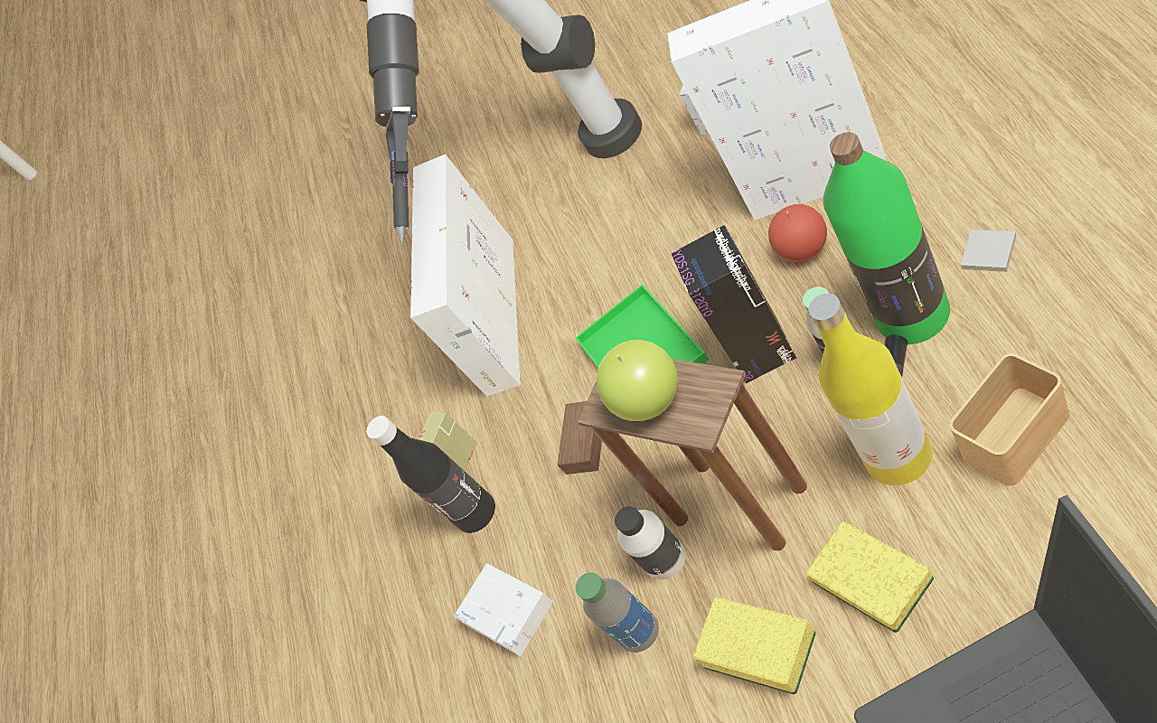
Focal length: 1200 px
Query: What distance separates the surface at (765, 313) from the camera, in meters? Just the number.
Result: 1.40
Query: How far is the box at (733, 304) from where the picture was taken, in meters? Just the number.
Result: 1.37
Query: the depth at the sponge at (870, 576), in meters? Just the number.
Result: 1.26
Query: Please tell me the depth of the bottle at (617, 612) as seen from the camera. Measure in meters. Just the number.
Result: 1.29
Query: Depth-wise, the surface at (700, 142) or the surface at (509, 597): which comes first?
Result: surface at (509, 597)
